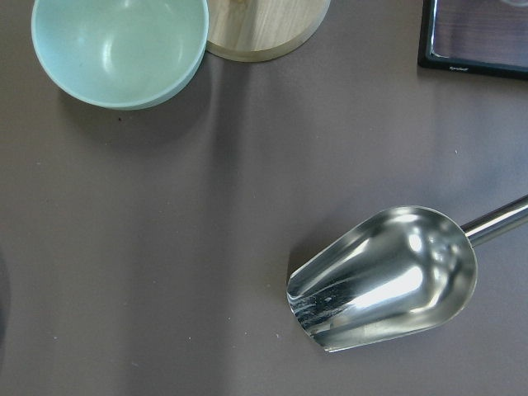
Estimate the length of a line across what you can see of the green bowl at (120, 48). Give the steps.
True span ≈ 12.5 cm
Edges: (36, 55), (203, 55)
Span in the image = 203 - 36 = 167 px
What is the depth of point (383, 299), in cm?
30.8
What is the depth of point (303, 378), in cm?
32.3
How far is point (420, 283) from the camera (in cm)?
30.4
